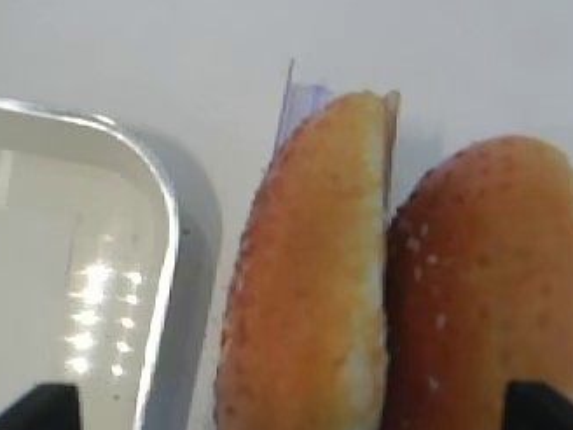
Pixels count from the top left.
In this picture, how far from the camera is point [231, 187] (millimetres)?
about 238 millimetres
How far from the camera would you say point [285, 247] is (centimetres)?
about 14.3 centimetres
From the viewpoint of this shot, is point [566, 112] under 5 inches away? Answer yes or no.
no
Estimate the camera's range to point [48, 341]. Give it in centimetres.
about 23.5 centimetres
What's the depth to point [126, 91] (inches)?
about 9.5 inches
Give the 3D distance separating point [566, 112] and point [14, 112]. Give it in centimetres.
about 14.6 centimetres
